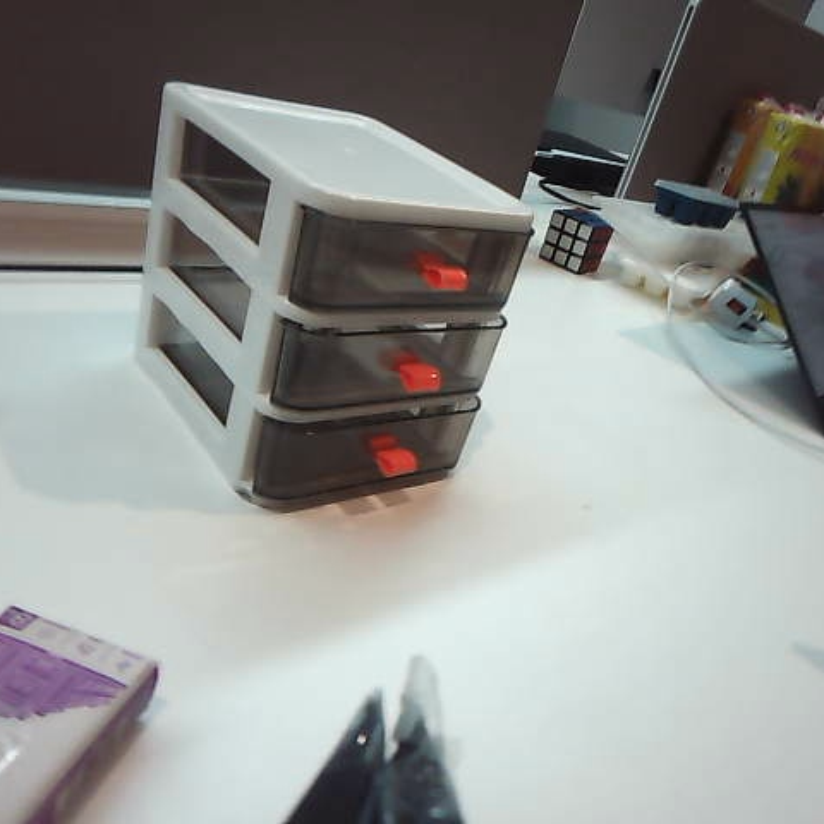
Is the drawer at pixel (330, 368) less than 20 cm away from the gripper tips or not? Reply YES or NO.
Answer:
NO
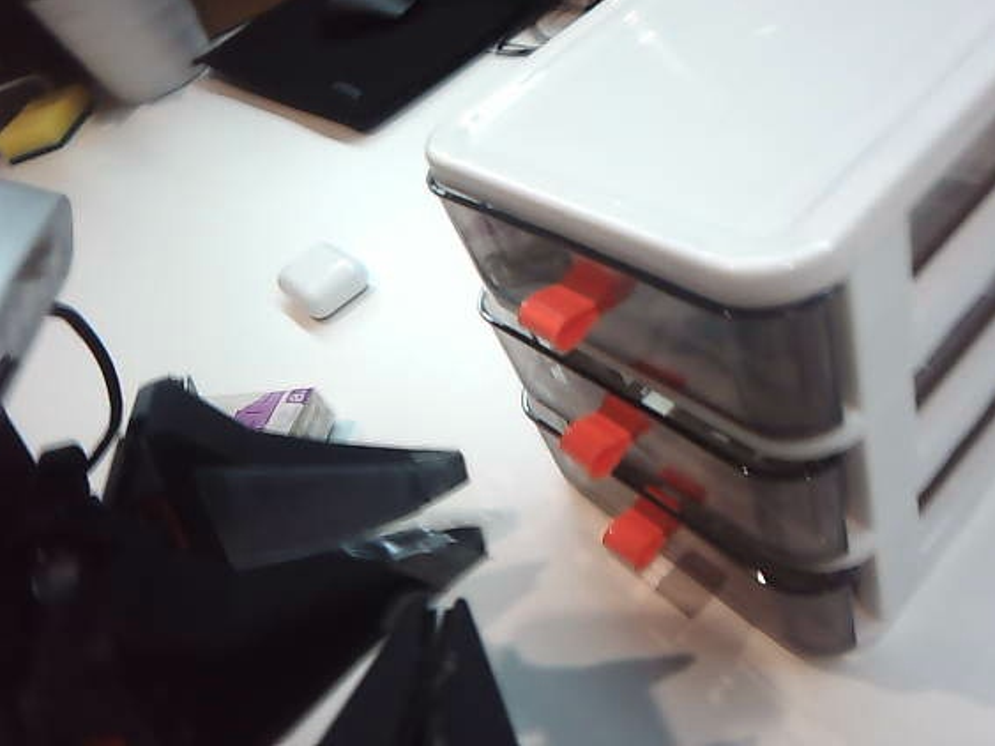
Is the drawer at pixel (760, 366) less than 4 cm away from the gripper tips or not? Reply YES or NO.
Answer:
NO
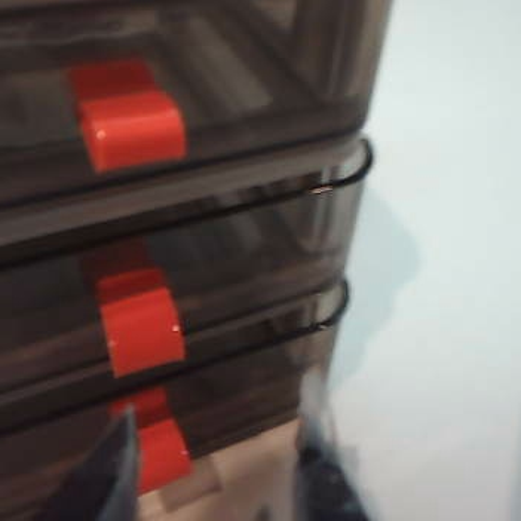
Is the drawer at pixel (140, 294) less than 9.7 cm away from the gripper tips or not? Reply YES or NO.
Answer:
YES
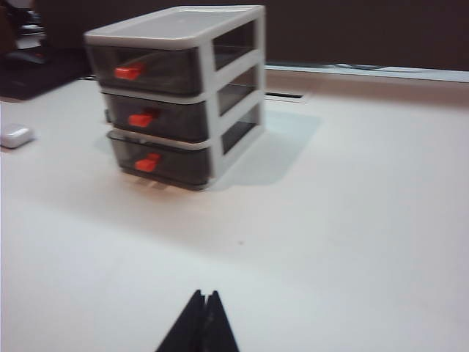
Is the drawer at pixel (147, 159) less than 60 cm away from the gripper tips or not? Reply YES or NO.
Answer:
YES
